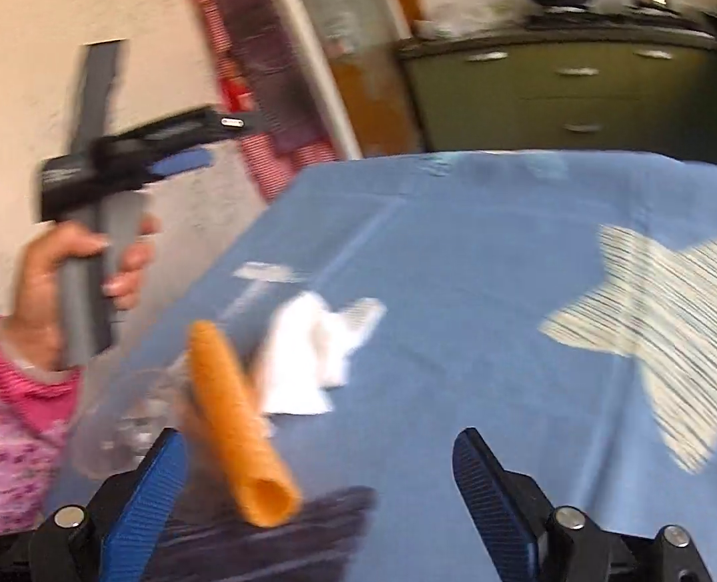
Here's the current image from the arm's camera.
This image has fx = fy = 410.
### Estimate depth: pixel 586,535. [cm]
Around 6.2 cm.

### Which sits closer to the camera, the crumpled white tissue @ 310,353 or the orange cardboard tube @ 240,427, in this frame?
The orange cardboard tube.

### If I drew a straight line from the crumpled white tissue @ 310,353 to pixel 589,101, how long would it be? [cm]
Around 147.7 cm.

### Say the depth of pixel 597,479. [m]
Around 0.165 m.

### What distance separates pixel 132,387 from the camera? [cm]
Around 34.0 cm.

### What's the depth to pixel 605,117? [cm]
Around 120.4 cm.

